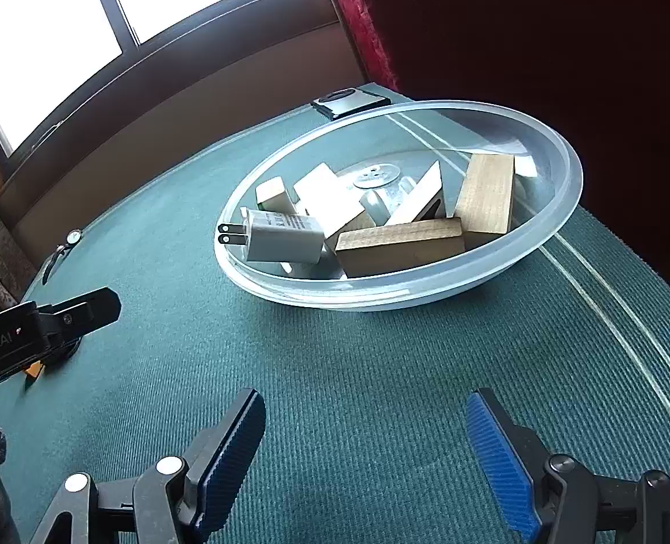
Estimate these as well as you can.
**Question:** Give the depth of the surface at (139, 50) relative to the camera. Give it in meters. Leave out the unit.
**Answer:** 0.631

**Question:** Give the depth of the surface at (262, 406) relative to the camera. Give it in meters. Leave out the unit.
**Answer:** 0.110

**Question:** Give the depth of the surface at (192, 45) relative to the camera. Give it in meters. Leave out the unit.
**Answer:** 0.583

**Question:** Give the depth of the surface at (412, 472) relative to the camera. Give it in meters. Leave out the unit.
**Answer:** 0.108

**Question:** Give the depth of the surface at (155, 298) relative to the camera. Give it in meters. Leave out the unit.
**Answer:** 0.251

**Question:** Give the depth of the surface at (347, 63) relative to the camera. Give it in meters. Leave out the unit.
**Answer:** 0.650

